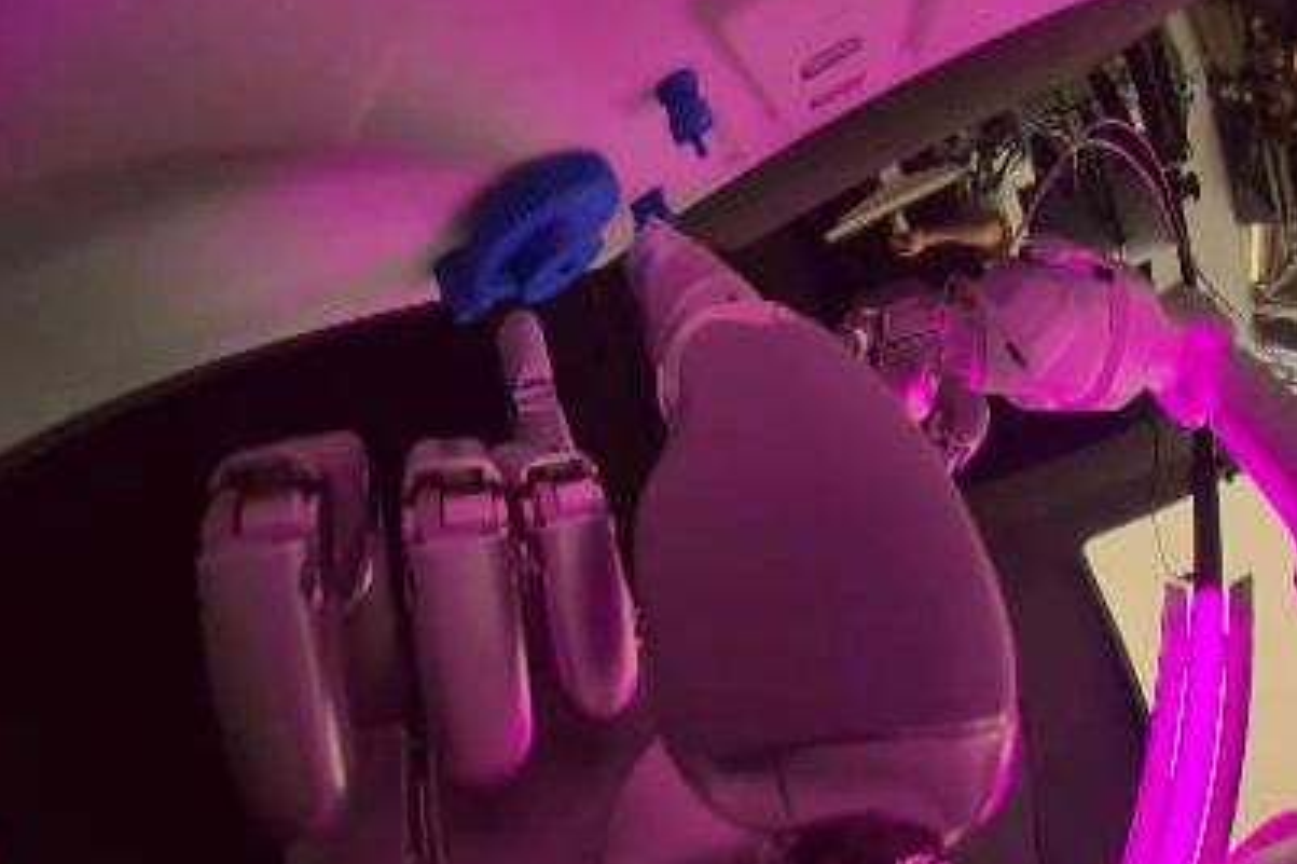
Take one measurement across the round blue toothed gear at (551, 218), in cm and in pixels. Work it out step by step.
Physical size: about 7.5 cm
Edge pixels: (450, 306), (610, 169)
Size in pixels = sqrt((610 - 450)^2 + (306 - 169)^2) = 211 px
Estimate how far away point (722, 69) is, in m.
0.127
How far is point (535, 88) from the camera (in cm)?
9.6
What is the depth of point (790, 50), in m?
0.118
